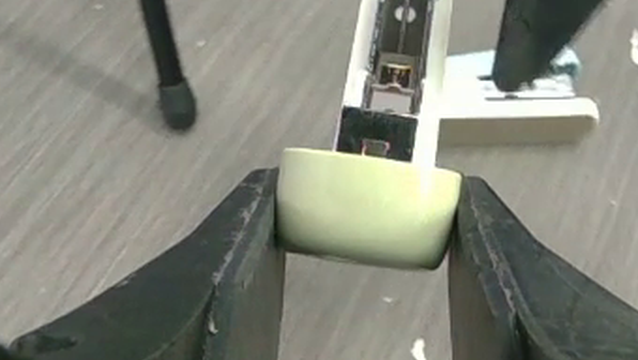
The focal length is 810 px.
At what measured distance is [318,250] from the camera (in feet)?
0.343

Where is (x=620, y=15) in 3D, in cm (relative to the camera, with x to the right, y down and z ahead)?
(18.6, -10.1, 48.1)

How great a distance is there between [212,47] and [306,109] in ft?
0.215

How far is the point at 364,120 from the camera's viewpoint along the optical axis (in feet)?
0.444

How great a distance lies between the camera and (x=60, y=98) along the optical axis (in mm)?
429

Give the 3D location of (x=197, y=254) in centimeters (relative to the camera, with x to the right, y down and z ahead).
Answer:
(-1.4, 0.9, 10.0)

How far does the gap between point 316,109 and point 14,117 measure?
154mm

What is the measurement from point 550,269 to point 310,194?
43 millimetres

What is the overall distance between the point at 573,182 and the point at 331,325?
0.150 metres

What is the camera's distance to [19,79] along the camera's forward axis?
1.420ft

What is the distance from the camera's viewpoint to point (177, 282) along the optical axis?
0.090 metres

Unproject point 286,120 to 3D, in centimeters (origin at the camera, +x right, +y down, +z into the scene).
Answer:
(-1.7, -3.2, 43.0)

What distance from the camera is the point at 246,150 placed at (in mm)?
420

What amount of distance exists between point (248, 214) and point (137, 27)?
363 millimetres

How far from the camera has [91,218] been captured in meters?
0.397

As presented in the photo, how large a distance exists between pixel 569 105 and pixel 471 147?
56 millimetres

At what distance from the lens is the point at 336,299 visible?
0.383 metres

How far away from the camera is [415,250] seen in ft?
0.339
